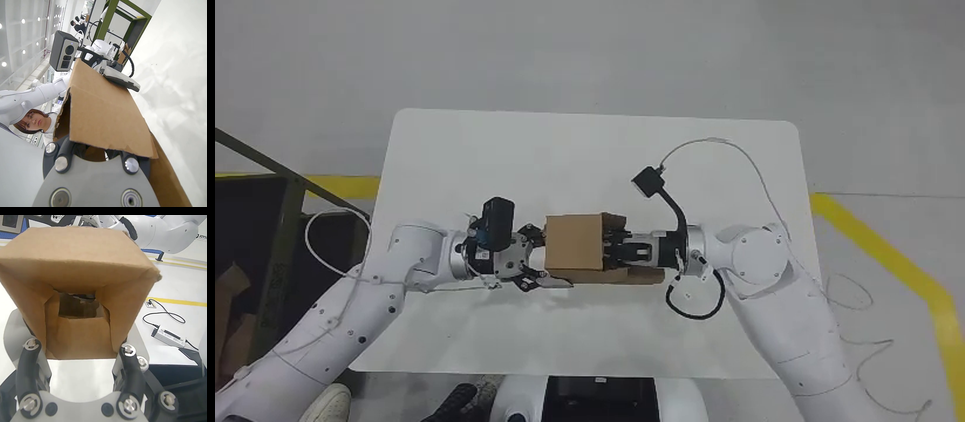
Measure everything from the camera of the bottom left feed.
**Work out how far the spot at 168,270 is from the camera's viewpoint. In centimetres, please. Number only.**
273.8

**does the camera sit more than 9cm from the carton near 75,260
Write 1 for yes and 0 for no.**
0

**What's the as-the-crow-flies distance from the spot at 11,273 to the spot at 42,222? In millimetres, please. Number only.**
177

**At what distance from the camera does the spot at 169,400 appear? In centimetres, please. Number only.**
8.1

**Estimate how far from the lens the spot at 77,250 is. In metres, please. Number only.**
0.067

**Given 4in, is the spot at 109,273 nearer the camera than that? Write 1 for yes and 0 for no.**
1

